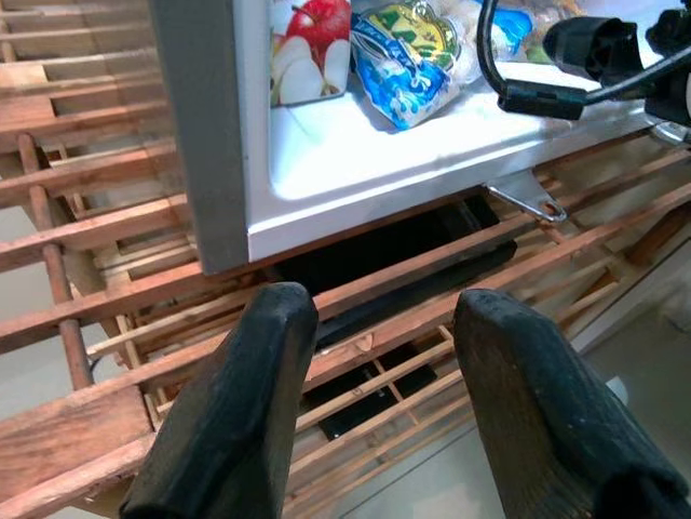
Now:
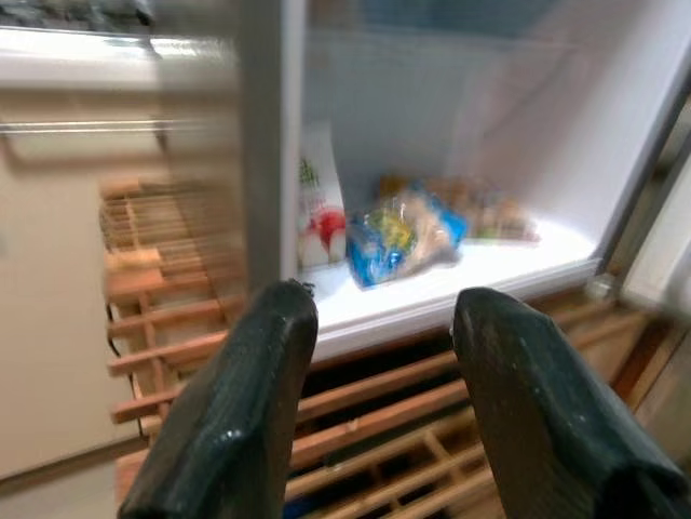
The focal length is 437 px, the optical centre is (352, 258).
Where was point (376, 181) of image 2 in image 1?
out of view
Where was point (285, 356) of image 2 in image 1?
on the gripper
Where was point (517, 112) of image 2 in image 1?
out of view
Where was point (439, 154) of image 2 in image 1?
out of view
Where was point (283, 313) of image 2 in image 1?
on the gripper
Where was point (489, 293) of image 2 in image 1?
on the gripper
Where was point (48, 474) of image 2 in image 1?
out of view
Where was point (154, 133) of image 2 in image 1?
out of view
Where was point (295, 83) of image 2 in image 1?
out of view
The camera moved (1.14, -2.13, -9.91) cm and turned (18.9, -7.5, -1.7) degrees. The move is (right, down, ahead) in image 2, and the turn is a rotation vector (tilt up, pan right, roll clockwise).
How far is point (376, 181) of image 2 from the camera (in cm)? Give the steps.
Same point in image 1: out of view, so can't triangulate
Estimated depth ≈ 48.3 cm
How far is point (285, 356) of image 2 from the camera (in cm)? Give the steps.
Same point in image 1: it moves with the camera, so can't triangulate
Estimated depth ≈ 7.0 cm
